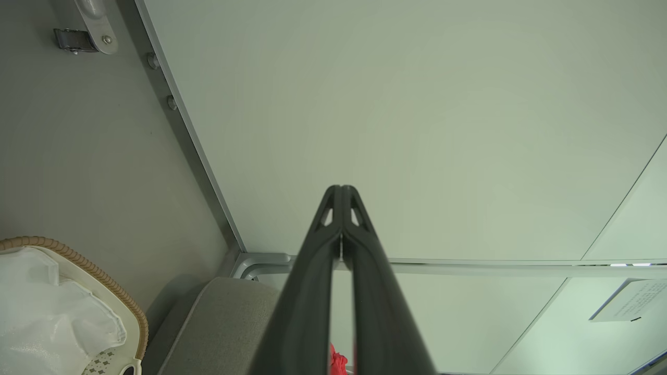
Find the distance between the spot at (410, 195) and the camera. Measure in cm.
69.5 cm.
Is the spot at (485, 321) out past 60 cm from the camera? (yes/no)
Yes.
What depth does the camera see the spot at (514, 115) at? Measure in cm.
53.0 cm.
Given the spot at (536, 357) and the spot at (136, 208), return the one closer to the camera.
The spot at (136, 208).
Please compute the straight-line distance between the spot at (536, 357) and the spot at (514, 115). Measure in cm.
130.7 cm.
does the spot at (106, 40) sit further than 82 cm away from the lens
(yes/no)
No.
